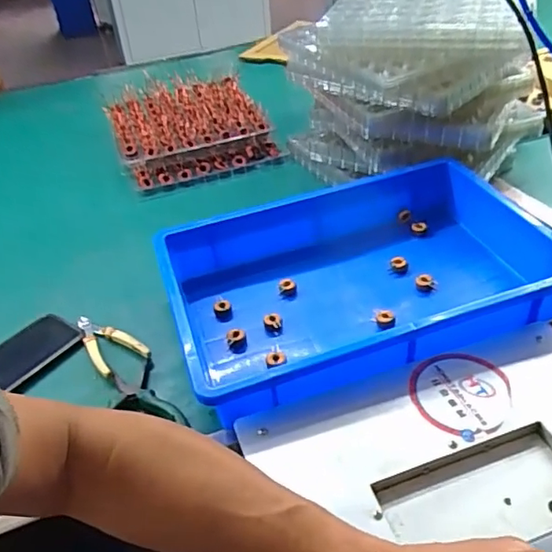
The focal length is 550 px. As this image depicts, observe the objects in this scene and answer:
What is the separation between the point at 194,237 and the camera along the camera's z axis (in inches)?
28.57

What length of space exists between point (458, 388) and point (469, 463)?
2.83 inches

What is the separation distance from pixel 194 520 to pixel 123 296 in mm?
425

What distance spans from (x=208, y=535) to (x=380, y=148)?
0.629m

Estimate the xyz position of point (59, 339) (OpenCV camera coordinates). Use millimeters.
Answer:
(-263, 77, 671)

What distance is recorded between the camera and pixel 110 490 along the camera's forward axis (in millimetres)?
359

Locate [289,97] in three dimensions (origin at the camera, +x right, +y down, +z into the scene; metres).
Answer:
(0.033, -0.433, 1.322)

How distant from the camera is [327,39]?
789 millimetres

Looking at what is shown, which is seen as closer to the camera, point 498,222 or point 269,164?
point 498,222

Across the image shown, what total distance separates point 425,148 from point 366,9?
0.706ft

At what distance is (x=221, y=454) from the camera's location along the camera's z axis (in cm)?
37.1

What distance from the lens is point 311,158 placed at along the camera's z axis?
3.004ft

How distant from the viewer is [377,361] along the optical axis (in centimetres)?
53.5

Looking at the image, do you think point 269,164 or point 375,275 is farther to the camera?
point 269,164

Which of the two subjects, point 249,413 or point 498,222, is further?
point 498,222

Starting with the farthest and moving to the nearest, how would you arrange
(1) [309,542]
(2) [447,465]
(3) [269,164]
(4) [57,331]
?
(3) [269,164] > (4) [57,331] > (2) [447,465] > (1) [309,542]

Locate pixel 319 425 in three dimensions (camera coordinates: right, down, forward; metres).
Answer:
(0.040, 0.138, 0.508)

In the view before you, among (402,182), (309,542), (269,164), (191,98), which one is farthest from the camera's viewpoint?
(191,98)

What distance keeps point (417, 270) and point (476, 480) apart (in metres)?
0.319

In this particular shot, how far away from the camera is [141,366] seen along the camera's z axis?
634 mm

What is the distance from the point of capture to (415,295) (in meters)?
0.687

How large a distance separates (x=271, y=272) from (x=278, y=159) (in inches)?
12.66

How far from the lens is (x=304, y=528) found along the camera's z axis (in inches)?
12.82
